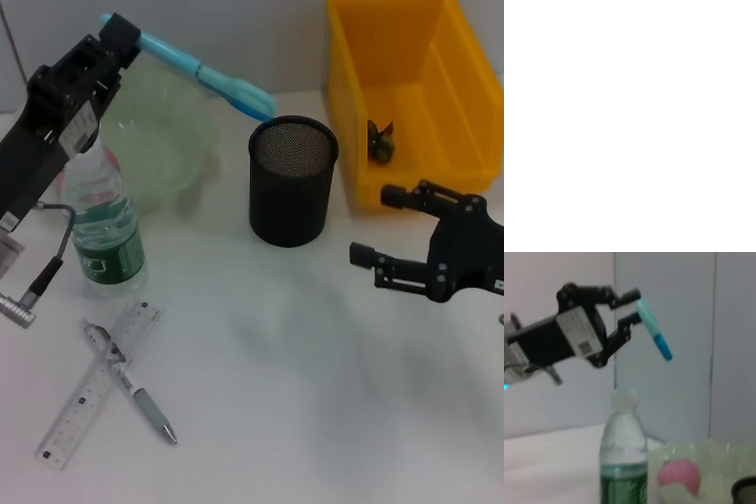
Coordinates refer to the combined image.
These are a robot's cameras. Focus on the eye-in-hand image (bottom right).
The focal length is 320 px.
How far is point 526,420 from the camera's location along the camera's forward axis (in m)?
0.83

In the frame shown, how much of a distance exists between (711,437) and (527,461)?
1.206ft

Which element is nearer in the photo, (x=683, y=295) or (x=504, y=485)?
(x=504, y=485)

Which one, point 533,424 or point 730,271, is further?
point 533,424

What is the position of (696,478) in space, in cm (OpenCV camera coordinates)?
(9.7, 14.7, 46.1)

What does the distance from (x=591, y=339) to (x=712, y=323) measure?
31.5 centimetres

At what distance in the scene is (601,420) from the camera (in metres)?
0.94

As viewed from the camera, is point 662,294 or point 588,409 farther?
point 588,409

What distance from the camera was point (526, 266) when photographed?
78.4 cm

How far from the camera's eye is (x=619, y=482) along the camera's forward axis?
36.9 cm

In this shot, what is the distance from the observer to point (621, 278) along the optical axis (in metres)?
0.86

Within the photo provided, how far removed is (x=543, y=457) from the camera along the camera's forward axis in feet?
2.20

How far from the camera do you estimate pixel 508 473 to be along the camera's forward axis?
0.59m

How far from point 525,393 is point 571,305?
1.760ft

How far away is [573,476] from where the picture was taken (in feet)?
1.88

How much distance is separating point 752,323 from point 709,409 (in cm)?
18.8

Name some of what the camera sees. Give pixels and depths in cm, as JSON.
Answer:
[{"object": "pink peach", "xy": [681, 475], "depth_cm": 45.3}]

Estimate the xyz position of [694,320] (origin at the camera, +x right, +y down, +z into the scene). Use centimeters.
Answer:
(13.0, -11.6, 63.1)
